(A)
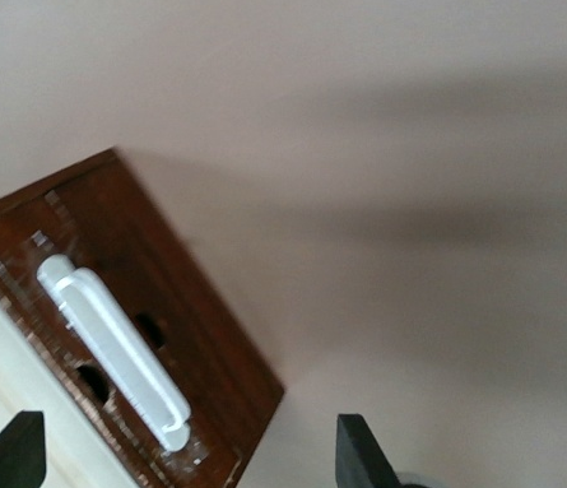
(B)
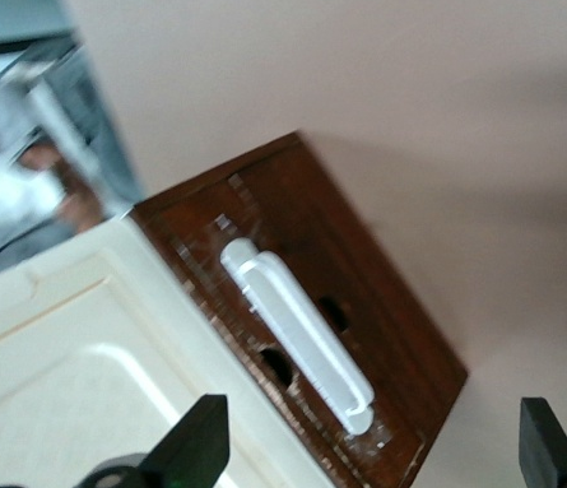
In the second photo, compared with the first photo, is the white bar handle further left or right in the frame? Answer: right
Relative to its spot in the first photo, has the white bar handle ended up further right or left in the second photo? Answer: right
